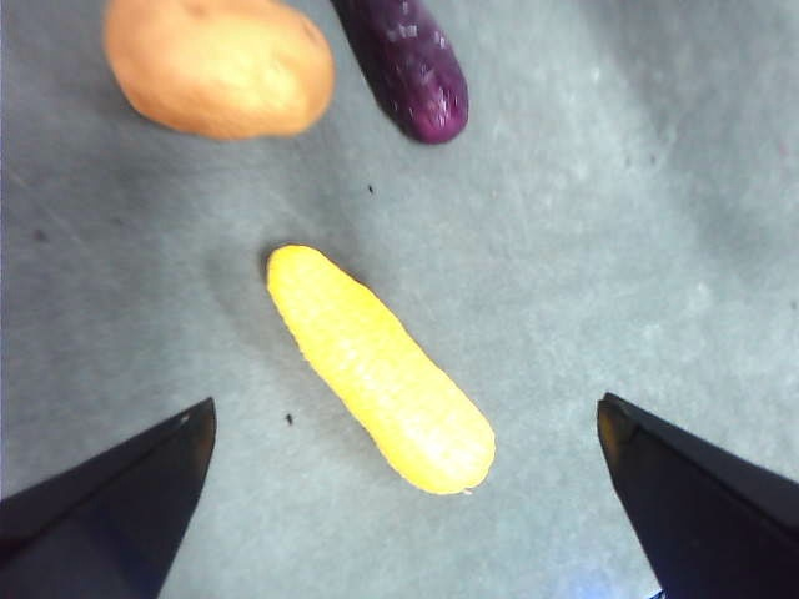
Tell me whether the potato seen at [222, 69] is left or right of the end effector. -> left
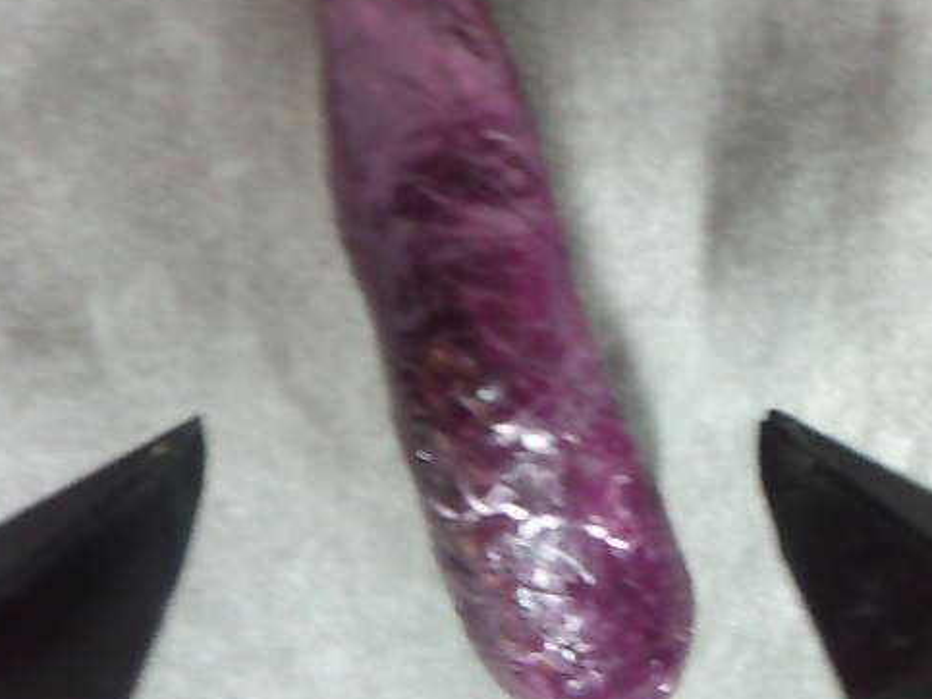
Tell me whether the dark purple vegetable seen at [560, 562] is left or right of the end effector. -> right
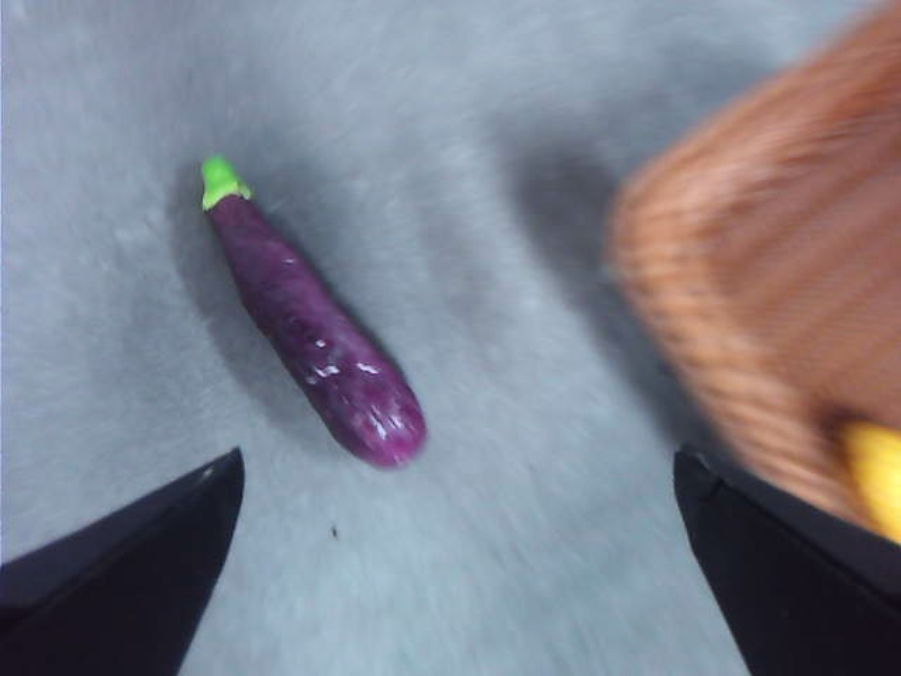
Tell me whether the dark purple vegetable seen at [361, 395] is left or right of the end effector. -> left
